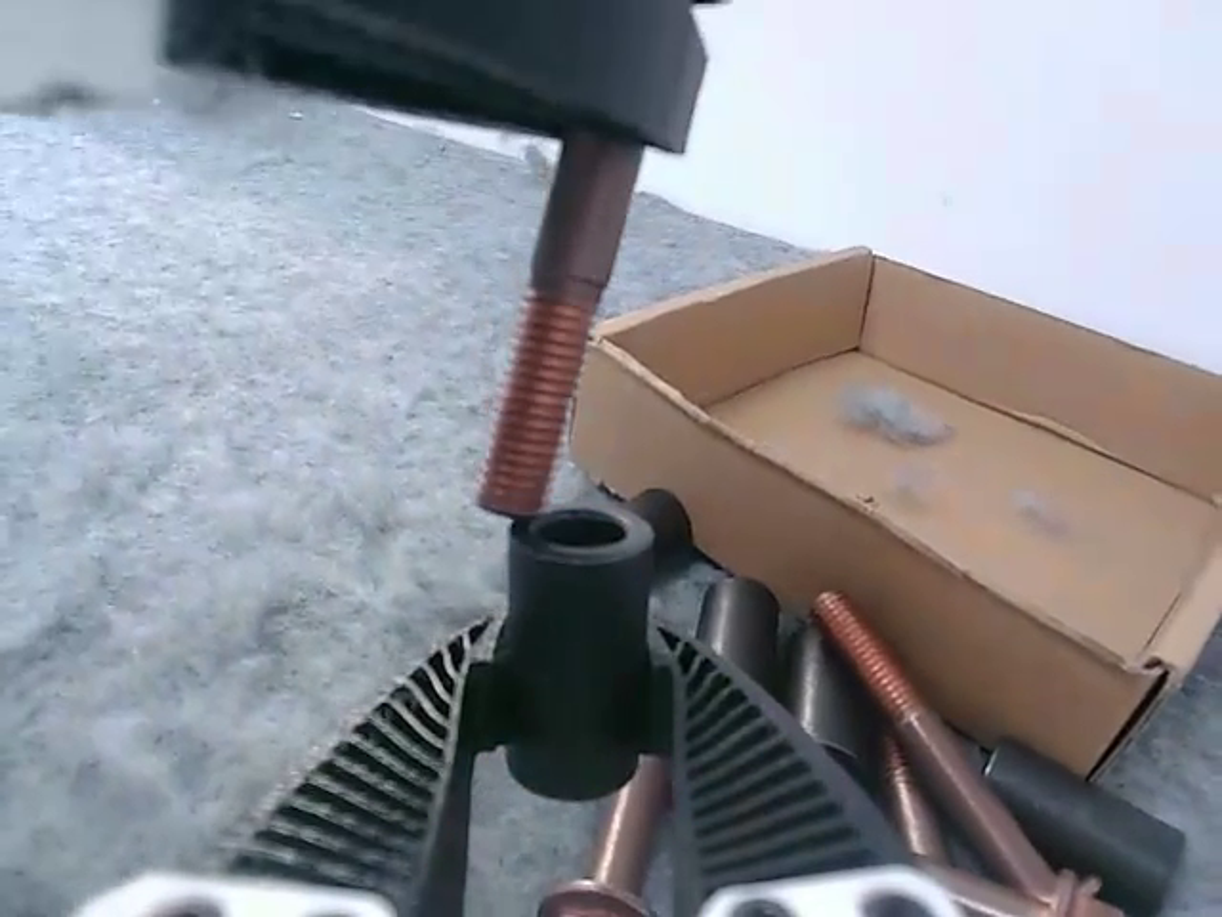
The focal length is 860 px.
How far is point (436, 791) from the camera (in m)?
0.087
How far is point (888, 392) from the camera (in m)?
0.302
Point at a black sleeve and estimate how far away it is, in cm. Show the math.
Position in the image: (577, 595)
Edges: (570, 509), (574, 800)
Apparent size = sqrt((574 - 570)^2 + (800 - 509)^2) = 291 px
True size ≈ 3.6 cm
Depth = focal length * true size / apparent size = 860 * 3.6 / 291 = 10.6 cm
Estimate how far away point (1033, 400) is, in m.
0.287
